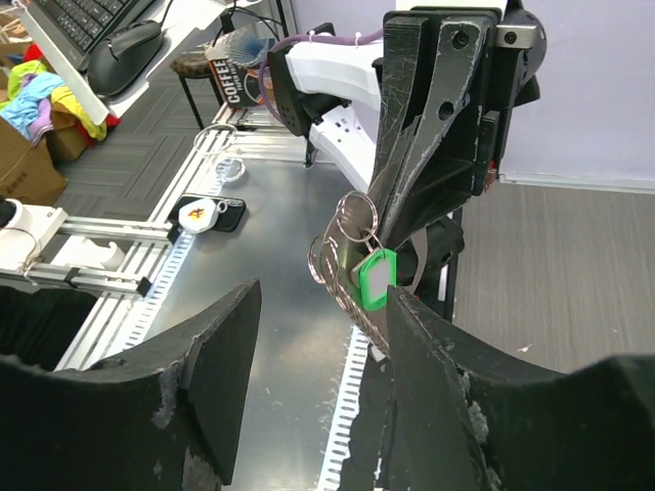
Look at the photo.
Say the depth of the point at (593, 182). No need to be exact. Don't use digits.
Seven hundred five millimetres

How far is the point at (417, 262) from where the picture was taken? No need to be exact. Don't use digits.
Two hundred seventy-six millimetres

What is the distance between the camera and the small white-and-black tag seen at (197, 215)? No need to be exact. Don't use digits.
Seven hundred thirty-six millimetres

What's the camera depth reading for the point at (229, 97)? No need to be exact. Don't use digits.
Nine hundred seventy-four millimetres

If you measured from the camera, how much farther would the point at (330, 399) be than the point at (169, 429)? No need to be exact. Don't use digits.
Four hundred eighty-four millimetres

